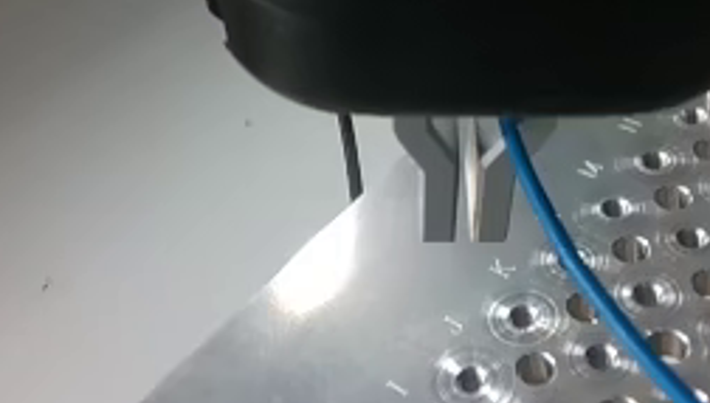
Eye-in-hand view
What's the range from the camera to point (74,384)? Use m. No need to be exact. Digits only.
1.13
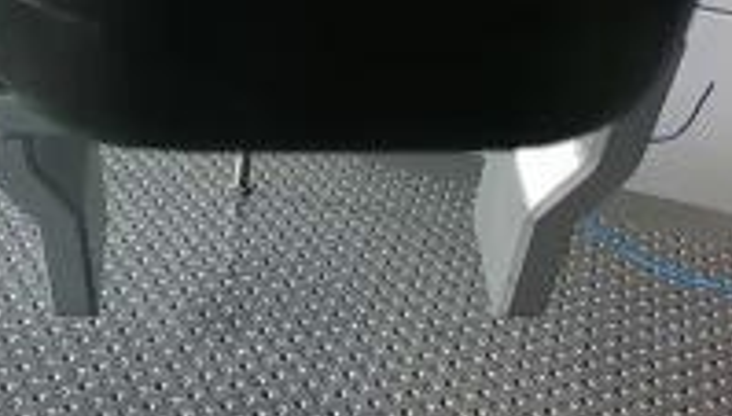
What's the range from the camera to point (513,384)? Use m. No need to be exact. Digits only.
0.71
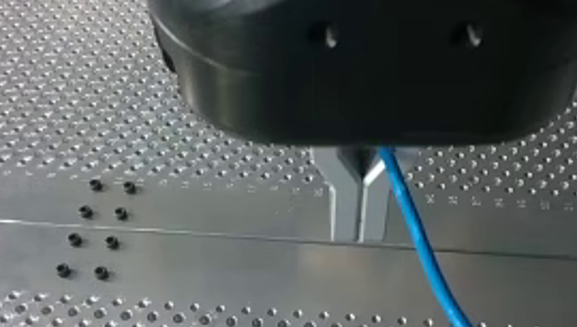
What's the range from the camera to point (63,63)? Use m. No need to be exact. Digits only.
0.70
